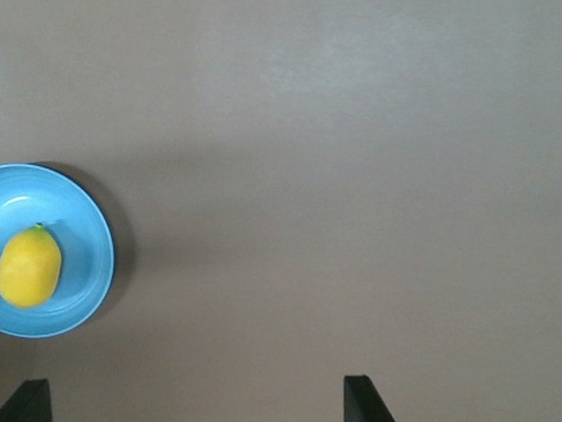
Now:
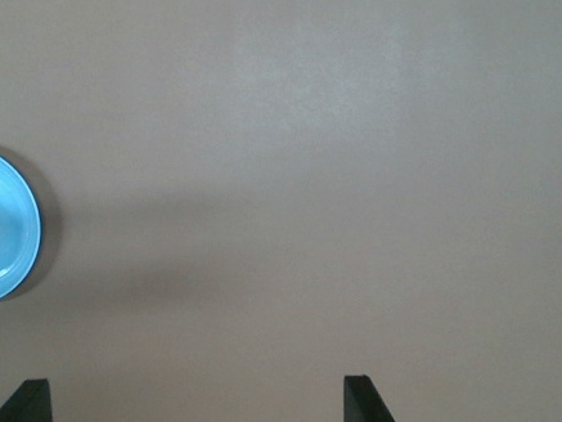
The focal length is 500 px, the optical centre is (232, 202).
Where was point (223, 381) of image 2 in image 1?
[310, 412]
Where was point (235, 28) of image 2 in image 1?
[326, 27]
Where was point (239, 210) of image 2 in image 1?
[330, 230]
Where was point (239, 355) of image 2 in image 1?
[328, 385]
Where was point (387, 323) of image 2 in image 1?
[494, 351]
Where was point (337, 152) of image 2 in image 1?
[441, 164]
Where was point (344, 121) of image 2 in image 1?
[449, 129]
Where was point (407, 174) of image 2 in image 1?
[521, 187]
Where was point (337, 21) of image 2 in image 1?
[444, 14]
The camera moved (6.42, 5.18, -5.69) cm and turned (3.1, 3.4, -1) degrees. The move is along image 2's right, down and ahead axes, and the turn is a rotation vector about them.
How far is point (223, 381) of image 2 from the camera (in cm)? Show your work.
In image 1: (310, 412)
Lens distortion: small
Corrected for the turn = (310, 412) rotated by (-3.1, -3.4, 1) degrees = (277, 444)
Parallax in y = 444 - 381 = 63 px
Pixels from centre = 444 - 202 = 242 px
Depth = (focal length * move down - pixels from centre * move ahead) / parallax = (500 * 5.18 - 242 * (-5.69)) / 63 = (2590 - (-1376.98)) / 63 = 3966.98 / 63 = 63.0 cm
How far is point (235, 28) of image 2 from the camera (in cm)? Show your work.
In image 1: (326, 27)
Lens distortion: small
Corrected for the turn = (326, 27) rotated by (-3.1, -3.4, 1) degrees = (297, 60)
Parallax in x = 297 - 235 = 62 px
Pixels from centre = 297 - 232 = 65 px
Depth = (focal length * move right - pixels from centre * move ahead) / parallax = (500 * 6.42 - 65 * (-5.69)) / 62 = (3210 - (-369.85)) / 62 = 3579.85 / 62 = 57.7 cm
